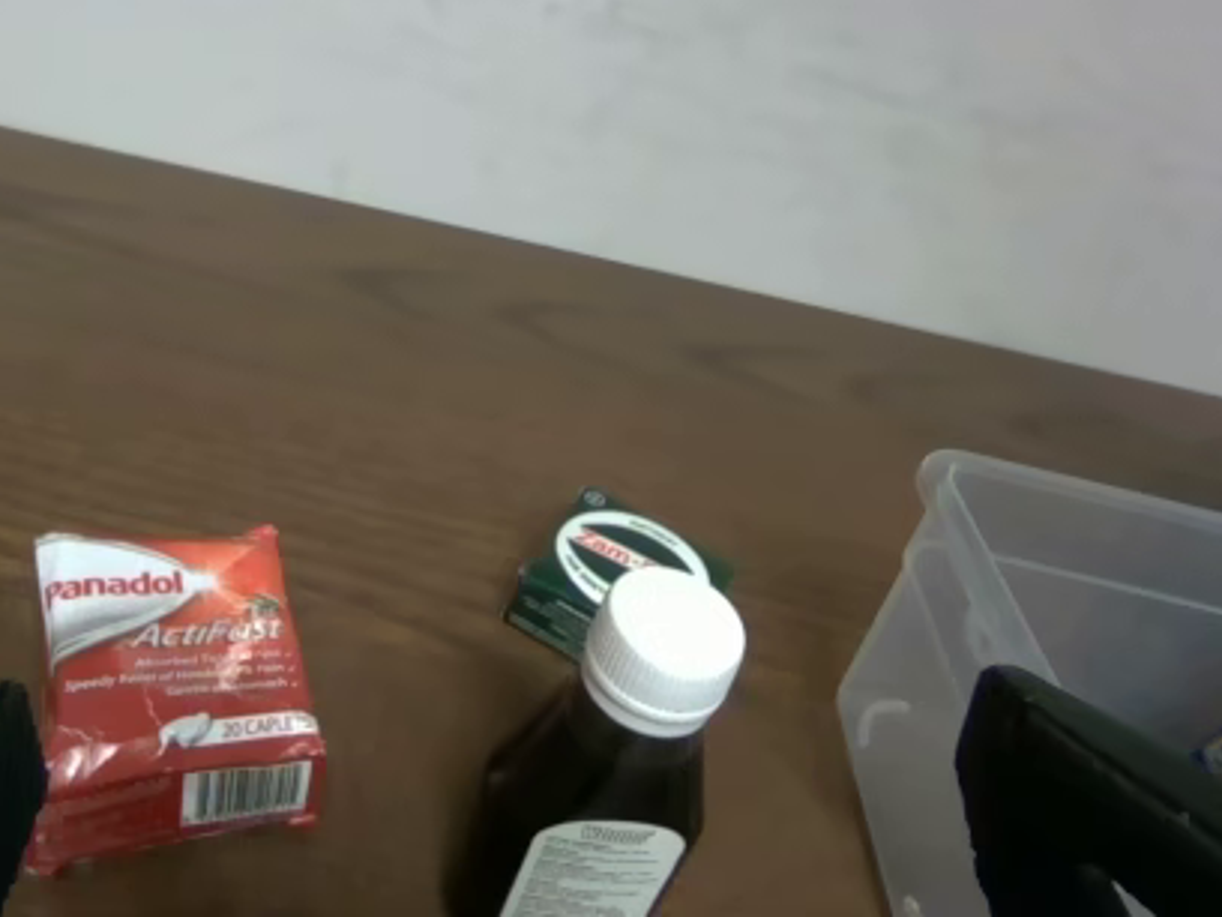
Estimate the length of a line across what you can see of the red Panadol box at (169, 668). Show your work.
True size ≈ 8.1 cm
Edges: (164, 541), (176, 841)
Size in pixels = √((176 - 164)² + (841 - 541)²) = 300 px
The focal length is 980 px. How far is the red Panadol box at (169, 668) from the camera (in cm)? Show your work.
Depth = focal length · true size / size in pixels = 980 · 8.1 / 300 = 26.5 cm
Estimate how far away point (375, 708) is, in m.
0.299
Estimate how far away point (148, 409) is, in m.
0.394
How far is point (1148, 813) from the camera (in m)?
0.068
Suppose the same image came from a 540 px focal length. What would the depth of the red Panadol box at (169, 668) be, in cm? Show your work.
Depth = focal length · true size / size in pixels = 540 · 8.1 / 300 = 14.6 cm
